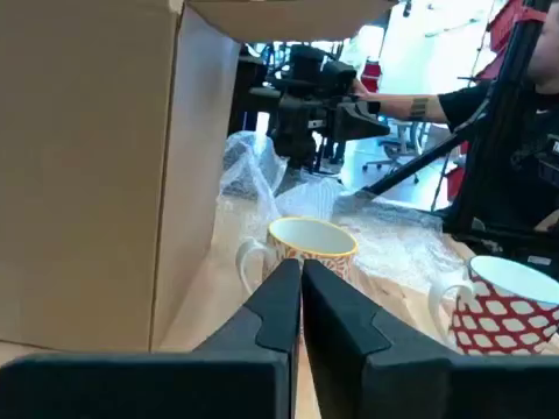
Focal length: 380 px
spatial distance pixel x=198, y=185 to pixel x=122, y=121 (cm): 13.3
pixel x=416, y=243 observed depth (cm): 67.0
pixel x=305, y=268 z-depth (cm): 9.8
